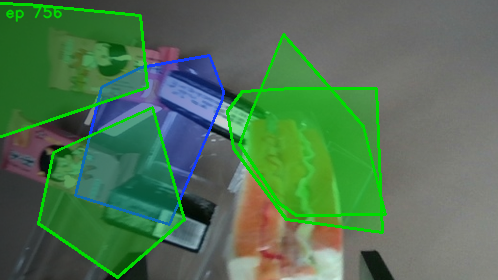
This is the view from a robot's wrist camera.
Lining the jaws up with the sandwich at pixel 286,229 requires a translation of 0.013 metres right and 0.008 metres up.
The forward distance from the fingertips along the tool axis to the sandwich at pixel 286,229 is 0.009 metres.
